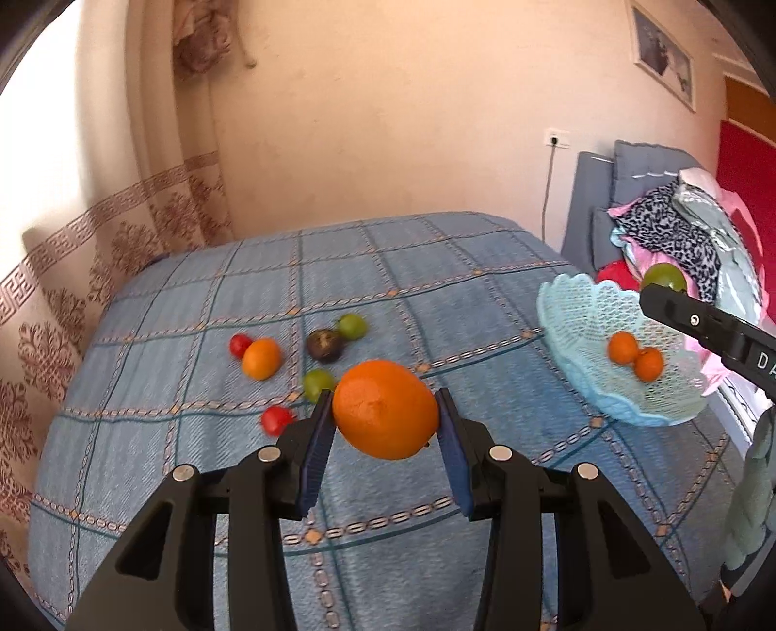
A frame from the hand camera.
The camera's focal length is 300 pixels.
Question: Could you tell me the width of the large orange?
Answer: approx. 1.6in

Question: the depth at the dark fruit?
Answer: approx. 11.1in

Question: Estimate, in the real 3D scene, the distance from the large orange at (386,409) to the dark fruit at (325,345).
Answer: approx. 7.5in

